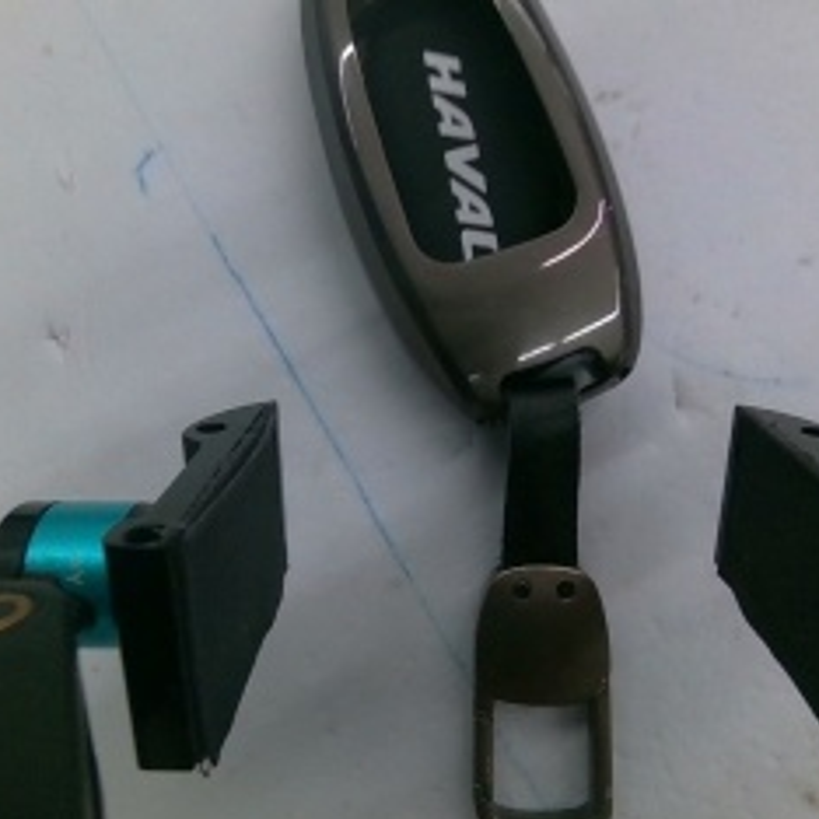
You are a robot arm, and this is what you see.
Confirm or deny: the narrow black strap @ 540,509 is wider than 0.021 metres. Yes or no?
No.
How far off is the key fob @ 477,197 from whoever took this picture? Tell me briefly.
Approximately 0.116 metres.
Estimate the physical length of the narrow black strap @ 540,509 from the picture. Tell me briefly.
Looks like 0.028 metres.
